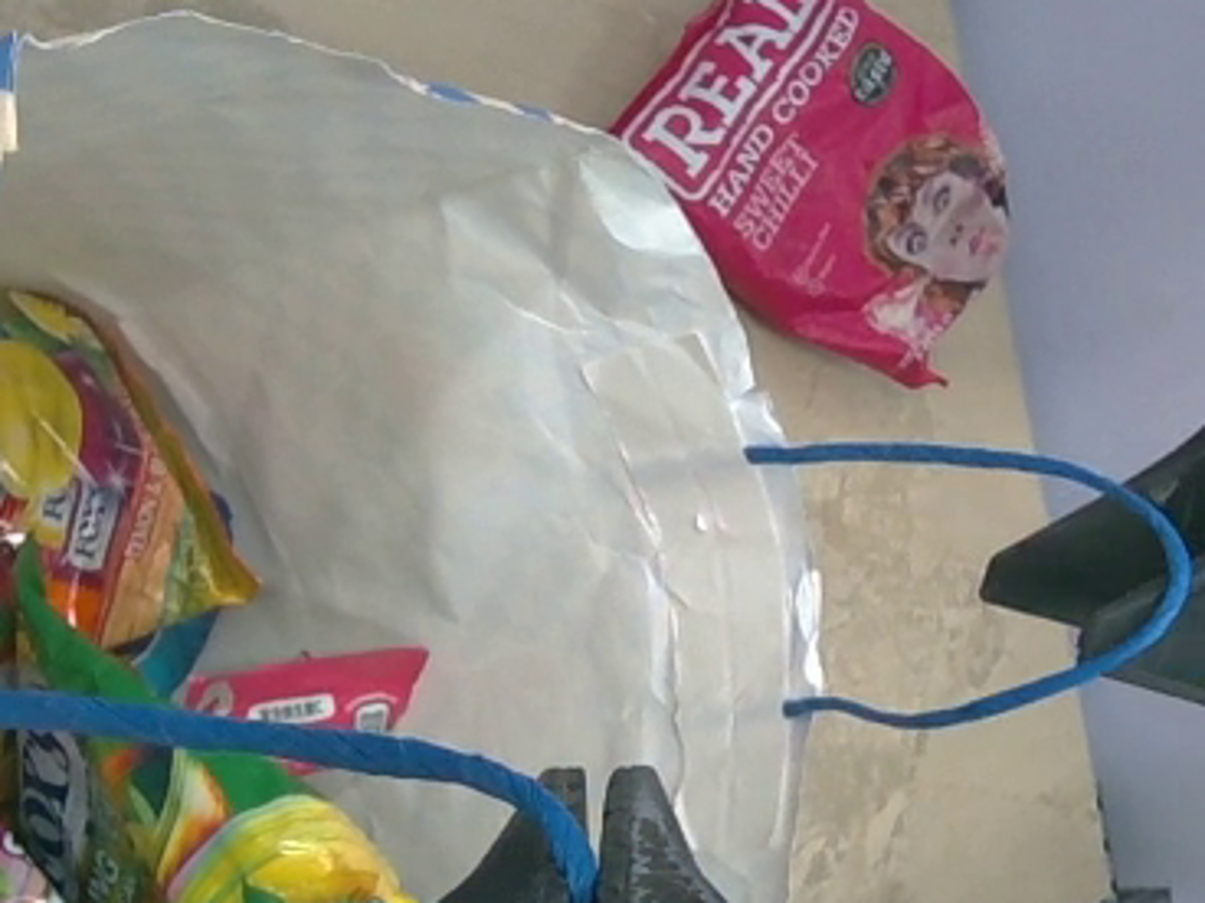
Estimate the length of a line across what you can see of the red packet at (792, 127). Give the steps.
True span ≈ 20.5 cm
Opposite edges: (694, 21), (961, 309)
Span in the image = √((961 − 694)² + (309 − 21)²) = 393 px
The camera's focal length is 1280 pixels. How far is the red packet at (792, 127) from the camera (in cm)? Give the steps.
Depth = focal length × true span / span in the image = 1280 × 20.5 / 393 = 66.8 cm
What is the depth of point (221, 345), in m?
0.408
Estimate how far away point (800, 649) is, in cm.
36.1
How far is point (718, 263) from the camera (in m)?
0.652
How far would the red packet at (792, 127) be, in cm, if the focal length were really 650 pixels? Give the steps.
Depth = focal length × true span / span in the image = 650 × 20.5 / 393 = 33.9 cm
